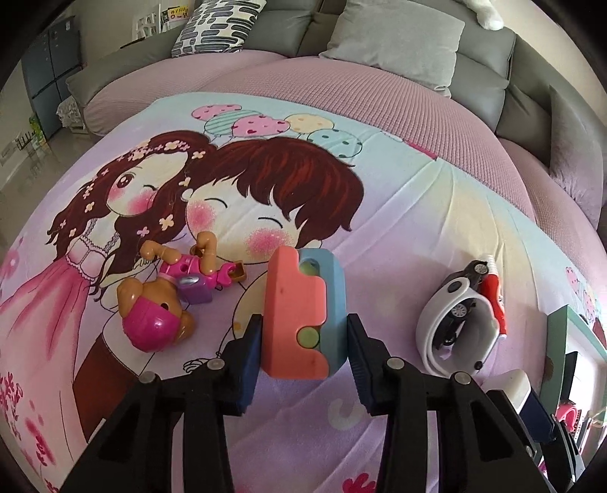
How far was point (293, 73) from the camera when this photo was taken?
0.382 m

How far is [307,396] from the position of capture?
0.367ft

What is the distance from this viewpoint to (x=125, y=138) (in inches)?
8.24

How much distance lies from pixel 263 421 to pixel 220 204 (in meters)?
0.148

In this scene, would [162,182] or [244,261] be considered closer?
[244,261]

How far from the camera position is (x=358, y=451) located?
0.095 m

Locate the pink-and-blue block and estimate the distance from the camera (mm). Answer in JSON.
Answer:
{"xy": [303, 310], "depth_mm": 109}

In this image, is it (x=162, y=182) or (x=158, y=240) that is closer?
(x=158, y=240)

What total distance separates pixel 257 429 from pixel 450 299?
0.123 metres

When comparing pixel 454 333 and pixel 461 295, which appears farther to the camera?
pixel 454 333

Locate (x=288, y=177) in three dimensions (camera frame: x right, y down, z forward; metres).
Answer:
(-0.012, -0.069, 0.183)

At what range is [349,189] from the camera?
0.183 metres

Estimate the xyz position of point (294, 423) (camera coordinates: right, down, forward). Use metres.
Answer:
(-0.004, 0.087, 0.103)

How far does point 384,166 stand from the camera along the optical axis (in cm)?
20.7

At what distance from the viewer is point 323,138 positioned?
22.1cm

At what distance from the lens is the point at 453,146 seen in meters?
0.289

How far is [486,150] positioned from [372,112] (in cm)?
24.9

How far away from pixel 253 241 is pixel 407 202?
0.134m
